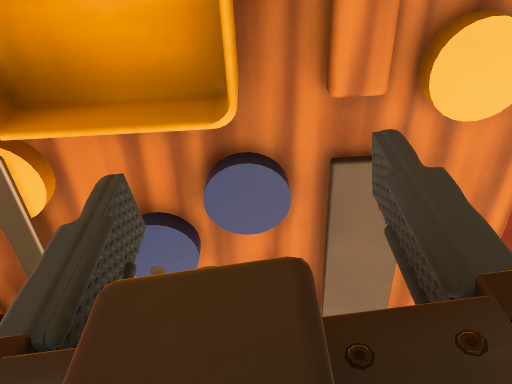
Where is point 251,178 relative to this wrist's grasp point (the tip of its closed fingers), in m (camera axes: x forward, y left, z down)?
(0.068, 0.000, -0.004)

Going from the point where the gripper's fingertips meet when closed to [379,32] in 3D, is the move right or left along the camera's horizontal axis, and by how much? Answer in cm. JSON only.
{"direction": "right", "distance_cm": 5.9}

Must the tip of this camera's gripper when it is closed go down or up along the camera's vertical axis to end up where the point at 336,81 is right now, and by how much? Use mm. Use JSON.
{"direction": "up", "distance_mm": 51}

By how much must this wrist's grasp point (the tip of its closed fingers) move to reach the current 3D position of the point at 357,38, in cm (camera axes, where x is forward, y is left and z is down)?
(2.6, -4.9, -6.7)

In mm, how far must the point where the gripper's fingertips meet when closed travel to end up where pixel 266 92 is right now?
73

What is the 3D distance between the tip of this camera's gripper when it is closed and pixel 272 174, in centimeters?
6.8

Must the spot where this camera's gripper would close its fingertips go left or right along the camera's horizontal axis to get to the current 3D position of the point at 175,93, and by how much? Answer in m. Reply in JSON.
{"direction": "left", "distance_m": 0.039}

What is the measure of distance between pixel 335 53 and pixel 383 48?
0.02 metres

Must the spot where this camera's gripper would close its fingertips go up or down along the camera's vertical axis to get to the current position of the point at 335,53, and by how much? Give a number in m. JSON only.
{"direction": "up", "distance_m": 0.062}

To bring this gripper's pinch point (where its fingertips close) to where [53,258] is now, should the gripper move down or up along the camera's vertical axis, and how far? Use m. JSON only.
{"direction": "down", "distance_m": 0.023}

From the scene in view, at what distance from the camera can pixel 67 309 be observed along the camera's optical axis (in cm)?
10.1

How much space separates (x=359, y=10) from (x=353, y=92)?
38 mm

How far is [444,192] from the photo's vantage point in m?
0.11

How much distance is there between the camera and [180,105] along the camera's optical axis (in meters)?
0.20

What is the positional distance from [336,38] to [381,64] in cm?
2.6

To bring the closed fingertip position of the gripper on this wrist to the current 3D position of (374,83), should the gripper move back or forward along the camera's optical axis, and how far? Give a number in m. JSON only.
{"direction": "forward", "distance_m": 0.038}

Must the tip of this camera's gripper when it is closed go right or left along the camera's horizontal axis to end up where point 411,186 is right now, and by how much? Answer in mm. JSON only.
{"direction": "right", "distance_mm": 47}

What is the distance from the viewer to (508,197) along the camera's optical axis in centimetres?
25.5

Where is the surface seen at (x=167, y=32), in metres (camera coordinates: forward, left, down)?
(0.188, 0.042, -0.076)

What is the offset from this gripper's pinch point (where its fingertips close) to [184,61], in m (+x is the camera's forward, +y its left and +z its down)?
(0.038, 0.033, -0.061)
